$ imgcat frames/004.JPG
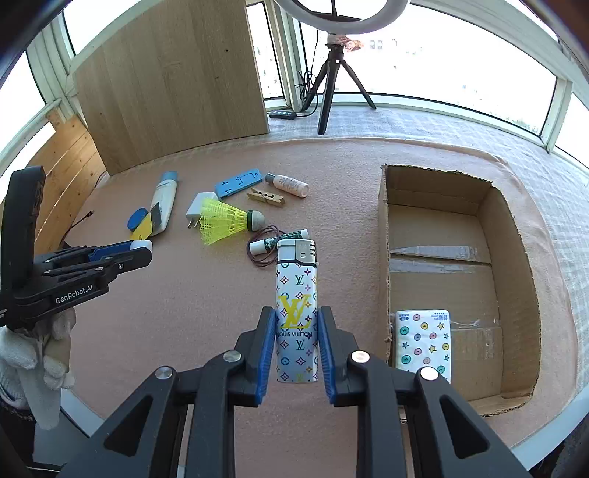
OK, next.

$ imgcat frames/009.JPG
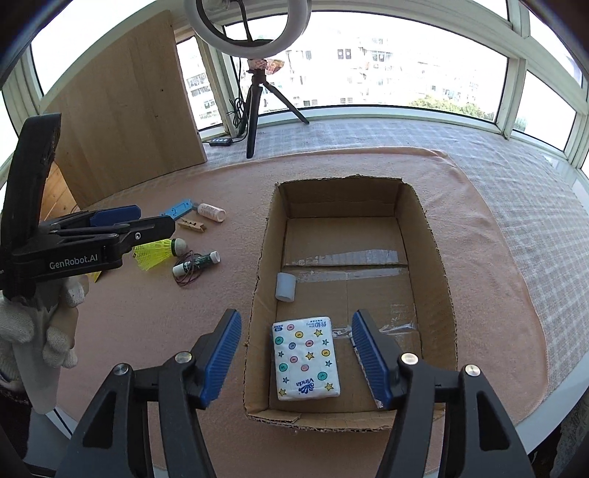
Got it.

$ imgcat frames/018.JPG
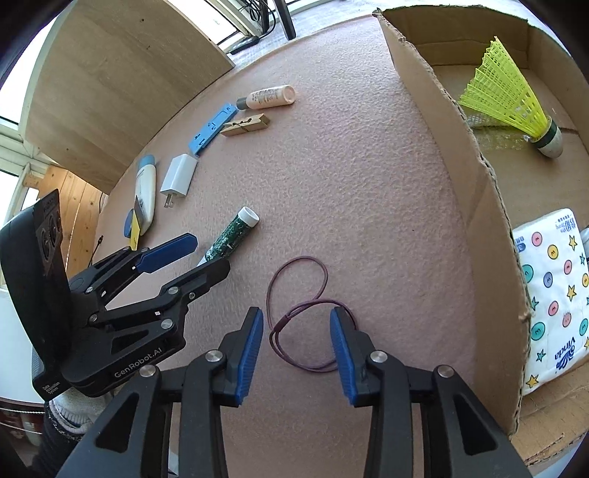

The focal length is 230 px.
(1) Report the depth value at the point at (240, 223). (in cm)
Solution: 16.3 centimetres
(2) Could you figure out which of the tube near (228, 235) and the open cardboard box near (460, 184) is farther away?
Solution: the tube
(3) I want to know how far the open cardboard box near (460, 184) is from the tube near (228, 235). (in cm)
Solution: 15.6 centimetres
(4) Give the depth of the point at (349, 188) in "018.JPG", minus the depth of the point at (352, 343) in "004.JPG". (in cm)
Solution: 5.3 centimetres
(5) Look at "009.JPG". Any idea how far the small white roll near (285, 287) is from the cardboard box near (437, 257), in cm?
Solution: 16.3 centimetres
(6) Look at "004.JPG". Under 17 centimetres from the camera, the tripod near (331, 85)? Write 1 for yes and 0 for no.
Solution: 0
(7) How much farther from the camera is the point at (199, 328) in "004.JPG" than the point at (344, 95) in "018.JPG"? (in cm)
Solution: 8.0 centimetres
